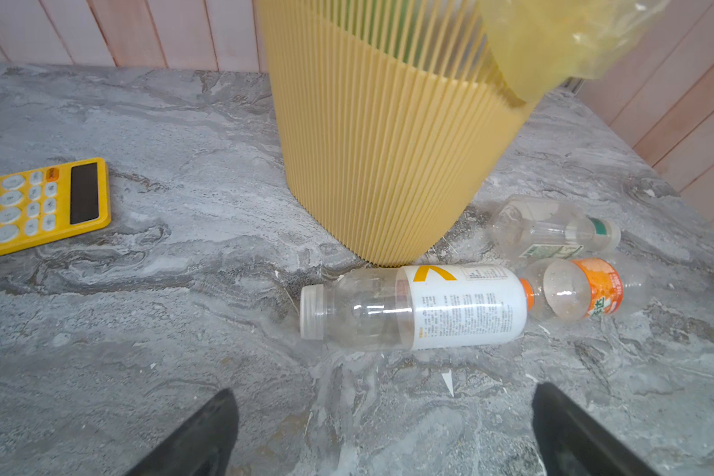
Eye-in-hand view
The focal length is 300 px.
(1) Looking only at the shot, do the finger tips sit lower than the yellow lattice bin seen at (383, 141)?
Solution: yes
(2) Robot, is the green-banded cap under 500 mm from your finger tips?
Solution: yes
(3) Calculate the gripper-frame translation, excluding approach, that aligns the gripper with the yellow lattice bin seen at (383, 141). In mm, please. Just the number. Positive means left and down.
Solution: [2, -48]
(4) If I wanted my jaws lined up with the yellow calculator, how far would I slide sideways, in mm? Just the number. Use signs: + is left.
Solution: 309
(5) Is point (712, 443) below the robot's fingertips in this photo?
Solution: yes
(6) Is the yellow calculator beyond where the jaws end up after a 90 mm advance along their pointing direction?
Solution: yes
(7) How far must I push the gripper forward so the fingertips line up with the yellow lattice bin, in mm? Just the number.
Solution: 136
